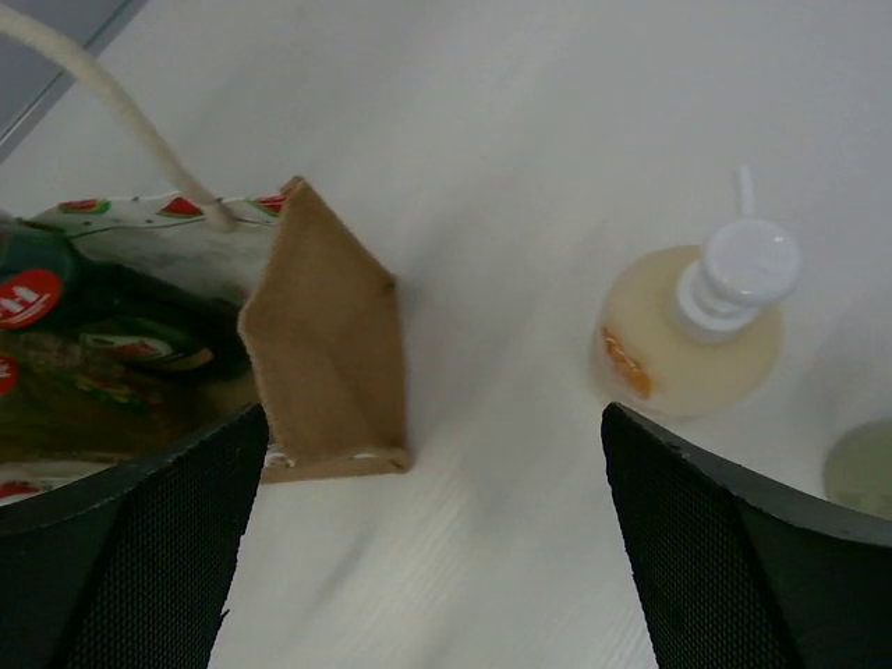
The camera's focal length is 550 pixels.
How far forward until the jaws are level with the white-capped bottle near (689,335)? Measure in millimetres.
58
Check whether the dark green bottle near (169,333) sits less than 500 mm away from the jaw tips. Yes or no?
Yes.
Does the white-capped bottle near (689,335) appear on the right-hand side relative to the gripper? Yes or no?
Yes.
